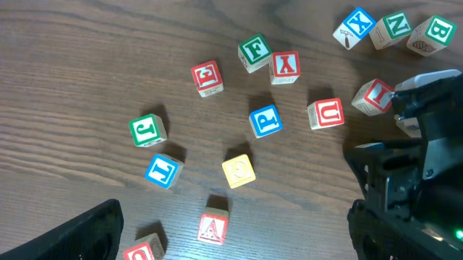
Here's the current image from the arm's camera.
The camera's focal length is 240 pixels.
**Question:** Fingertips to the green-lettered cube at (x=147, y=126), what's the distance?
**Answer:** 200 millimeters.

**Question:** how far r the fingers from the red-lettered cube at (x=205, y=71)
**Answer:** 206 millimeters.

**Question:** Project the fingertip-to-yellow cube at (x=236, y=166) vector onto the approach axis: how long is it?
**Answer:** 147 millimeters.

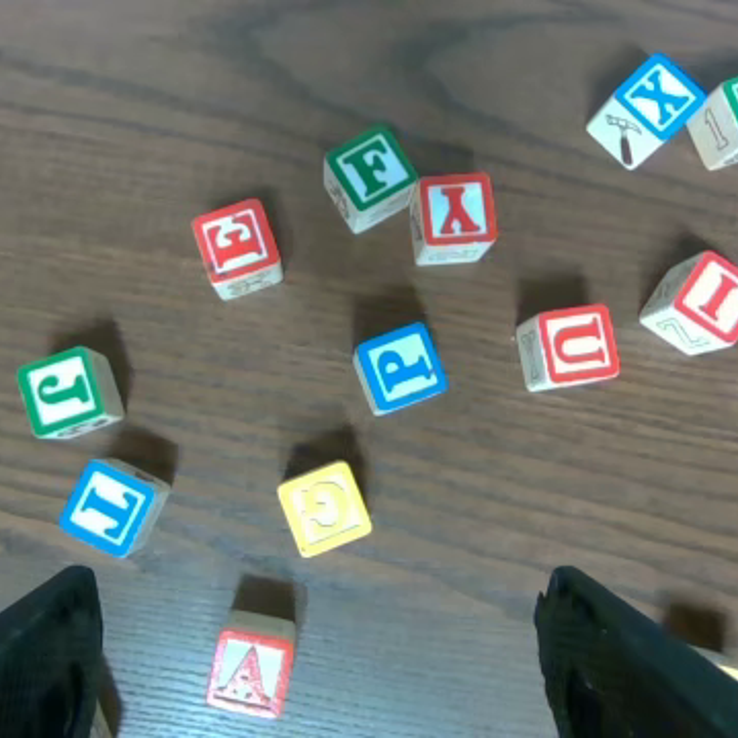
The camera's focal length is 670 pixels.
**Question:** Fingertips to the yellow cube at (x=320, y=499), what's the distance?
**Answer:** 168 millimeters.

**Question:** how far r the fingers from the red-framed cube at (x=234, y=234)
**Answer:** 204 millimeters.

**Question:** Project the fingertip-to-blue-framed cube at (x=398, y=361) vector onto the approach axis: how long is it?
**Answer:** 173 millimeters.

